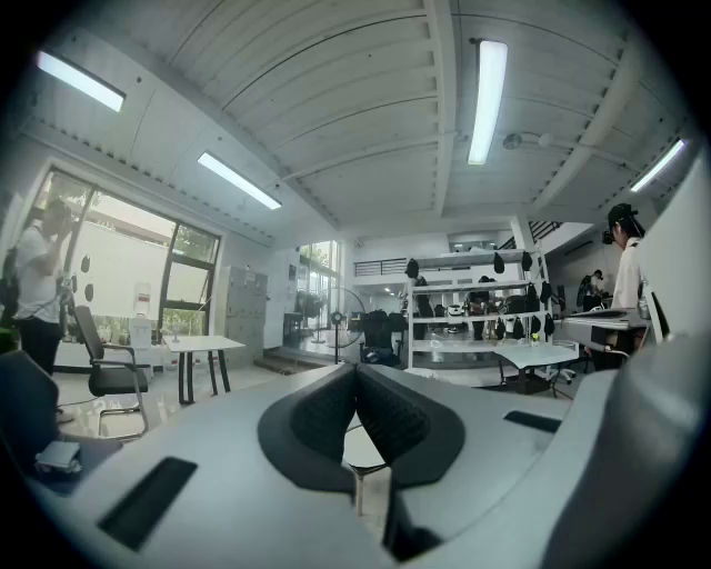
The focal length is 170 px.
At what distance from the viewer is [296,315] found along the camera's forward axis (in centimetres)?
483.9

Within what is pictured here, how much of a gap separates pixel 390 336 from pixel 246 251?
12.389 feet

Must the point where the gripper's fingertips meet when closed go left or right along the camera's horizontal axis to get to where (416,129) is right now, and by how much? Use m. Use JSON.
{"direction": "right", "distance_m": 0.715}

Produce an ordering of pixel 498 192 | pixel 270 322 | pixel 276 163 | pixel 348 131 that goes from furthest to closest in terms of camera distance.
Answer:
1. pixel 270 322
2. pixel 498 192
3. pixel 276 163
4. pixel 348 131

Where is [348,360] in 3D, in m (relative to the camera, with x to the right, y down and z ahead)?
(-0.070, 1.602, 3.058)

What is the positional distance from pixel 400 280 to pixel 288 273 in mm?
5530

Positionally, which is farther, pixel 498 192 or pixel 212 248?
pixel 212 248

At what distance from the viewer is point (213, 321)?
287.2 cm

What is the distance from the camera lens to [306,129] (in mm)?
1495

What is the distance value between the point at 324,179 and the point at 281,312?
130.23 inches

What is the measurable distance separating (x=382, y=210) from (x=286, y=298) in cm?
371.2

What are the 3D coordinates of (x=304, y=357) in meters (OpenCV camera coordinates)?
(-1.016, 1.722, 3.377)

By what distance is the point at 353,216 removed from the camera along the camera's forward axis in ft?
11.067

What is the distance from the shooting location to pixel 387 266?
870.9cm

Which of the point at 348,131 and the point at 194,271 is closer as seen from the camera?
the point at 348,131

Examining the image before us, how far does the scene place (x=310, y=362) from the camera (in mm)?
3055

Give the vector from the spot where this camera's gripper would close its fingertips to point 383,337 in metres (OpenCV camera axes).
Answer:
(0.565, 1.014, 2.786)

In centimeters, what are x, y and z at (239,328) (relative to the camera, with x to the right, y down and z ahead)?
(-227.5, 102.4, 296.4)

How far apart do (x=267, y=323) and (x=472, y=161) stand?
183.72 inches

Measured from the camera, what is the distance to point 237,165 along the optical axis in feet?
6.038

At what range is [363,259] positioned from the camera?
29.964ft

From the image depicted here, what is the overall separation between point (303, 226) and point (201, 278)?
259.1 cm

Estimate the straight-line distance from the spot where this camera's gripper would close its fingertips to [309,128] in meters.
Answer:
2.264

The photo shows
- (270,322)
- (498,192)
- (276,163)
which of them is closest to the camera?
(276,163)

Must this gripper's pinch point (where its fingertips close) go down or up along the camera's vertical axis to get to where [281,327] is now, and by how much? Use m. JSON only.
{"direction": "down", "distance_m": 1.218}

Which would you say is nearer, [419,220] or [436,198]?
[436,198]

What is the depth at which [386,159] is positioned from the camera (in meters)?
1.941
